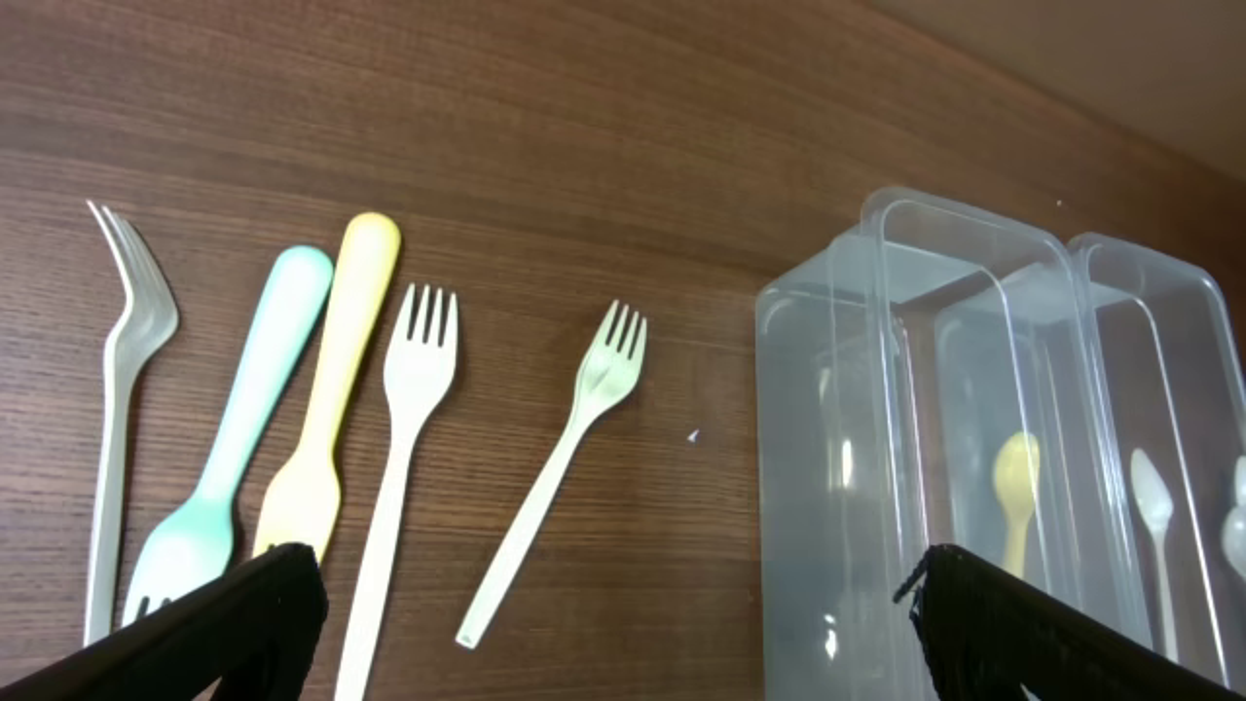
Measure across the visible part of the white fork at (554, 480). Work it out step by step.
True span ≈ 16.2 cm
Edges: (471, 648), (638, 315)
Span in the image = √((638 − 471)² + (648 − 315)²) = 373 px
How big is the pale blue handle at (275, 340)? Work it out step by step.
True span ≈ 10.1 cm
Edges: (212, 499), (312, 248)
Span in the image = √((312 − 212)² + (499 − 248)²) = 270 px
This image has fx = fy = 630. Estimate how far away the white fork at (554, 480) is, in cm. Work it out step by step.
Depth = focal length × true span ÷ span in the image = 630 × 16.2 ÷ 373 = 27.4 cm
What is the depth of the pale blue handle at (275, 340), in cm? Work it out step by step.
Depth = focal length × true span ÷ span in the image = 630 × 10.1 ÷ 270 = 23.6 cm
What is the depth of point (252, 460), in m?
0.235
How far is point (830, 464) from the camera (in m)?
0.271
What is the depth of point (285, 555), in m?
0.087
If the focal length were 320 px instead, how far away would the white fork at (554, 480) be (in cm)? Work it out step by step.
Depth = focal length × true span ÷ span in the image = 320 × 16.2 ÷ 373 = 13.9 cm
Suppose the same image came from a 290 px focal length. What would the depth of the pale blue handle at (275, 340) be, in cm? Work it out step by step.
Depth = focal length × true span ÷ span in the image = 290 × 10.1 ÷ 270 = 10.8 cm
